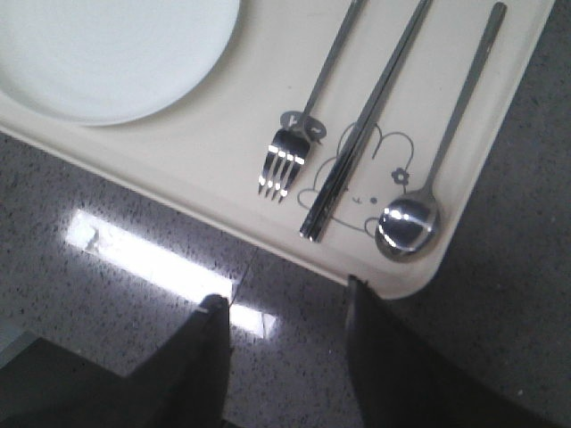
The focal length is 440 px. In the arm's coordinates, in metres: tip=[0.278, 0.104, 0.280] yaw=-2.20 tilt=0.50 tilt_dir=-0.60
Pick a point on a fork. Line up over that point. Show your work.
Fork: pixel (290, 146)
Where the gripper would land: (297, 291)
Error right in the image ≈ -0.001 m
Error up in the image ≈ 0.092 m
Image right, in the arm's axes = (cos(yaw), sin(yaw)) = (cos(-2.20), sin(-2.20)) = (-0.589, -0.808)
Image up, in the arm's axes = (-sin(yaw), cos(yaw)) = (0.808, -0.589)
Move = error right × image right + error up × image up = -0.001 × (-0.589, -0.808) + 0.092 × (0.808, -0.589) = (0.075, -0.053) m
Target = tip + move = (0.278, 0.104) + (0.075, -0.053) = (0.353, 0.051) m
Length of the move = √(0.075² + (-0.053)²) = 0.092 m
Lined up before the move (within 0.02 m)? 0.092 ≥ 0.02, so no
